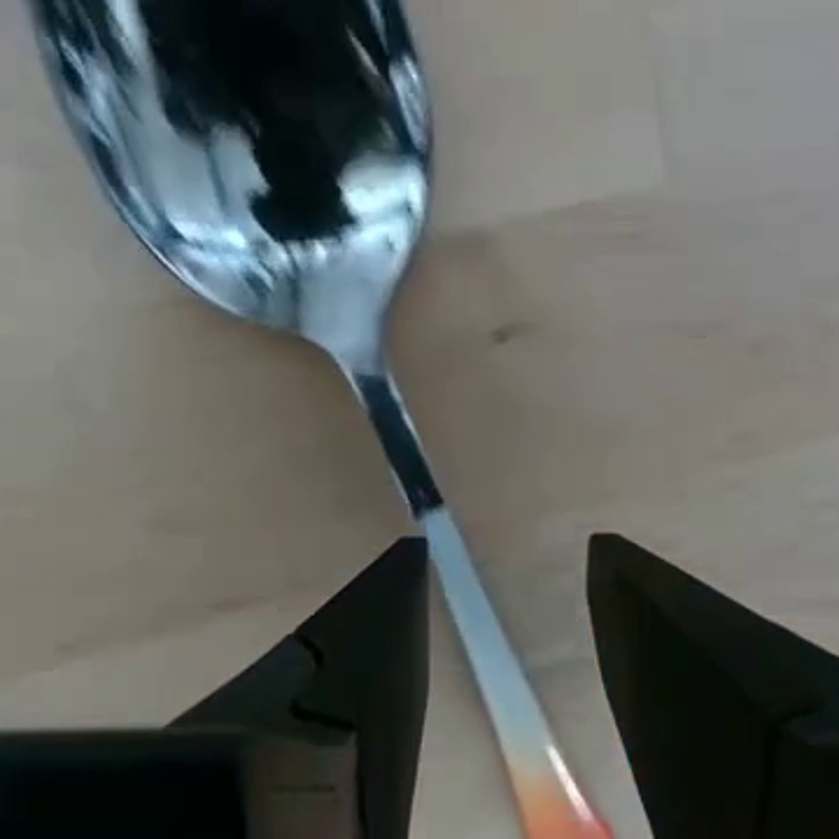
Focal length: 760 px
Q1. Keeping the spoon located at (243, 103) visible while masking the thin handle located at (485, 639), from which side of the image should a card slide in: left or right?
A1. right

Q2. If the image were rotated 90 degrees counterclockwise, would the spoon located at (243, 103) be below or above the thin handle located at (485, 639)?
A2. below

